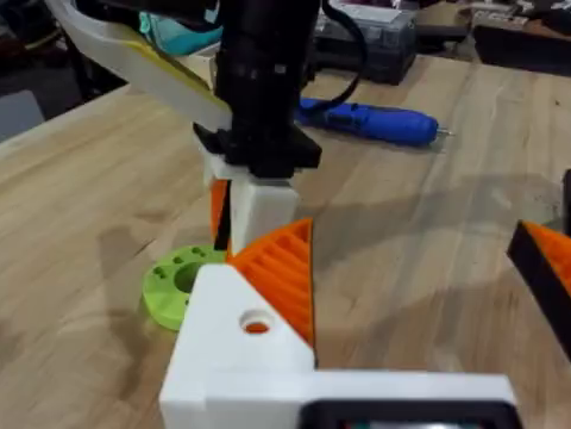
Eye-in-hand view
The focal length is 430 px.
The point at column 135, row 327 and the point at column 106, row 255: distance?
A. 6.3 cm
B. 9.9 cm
B
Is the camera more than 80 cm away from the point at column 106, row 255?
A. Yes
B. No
B
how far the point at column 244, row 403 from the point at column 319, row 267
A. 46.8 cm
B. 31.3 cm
B
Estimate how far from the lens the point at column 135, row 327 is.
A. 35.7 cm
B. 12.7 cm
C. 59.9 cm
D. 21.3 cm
A
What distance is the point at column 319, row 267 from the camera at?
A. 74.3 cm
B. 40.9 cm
B
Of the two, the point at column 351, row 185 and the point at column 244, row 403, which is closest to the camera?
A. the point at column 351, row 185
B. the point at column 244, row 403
B
